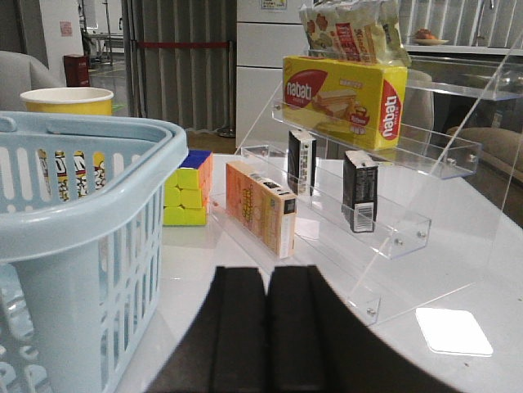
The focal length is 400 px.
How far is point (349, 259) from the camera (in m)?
0.515
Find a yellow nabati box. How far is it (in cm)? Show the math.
Pixel: (346, 100)
Edge pixels: (338, 137), (346, 61)
Apparent size = sqrt((346 - 338)^2 + (137 - 61)^2) = 76 px
Physical size: about 9.0 cm
Distance = focal length * physical size / apparent size = 400 * 9.0 / 76 = 47.4 cm
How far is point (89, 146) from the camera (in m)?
0.386
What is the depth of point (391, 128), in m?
0.455
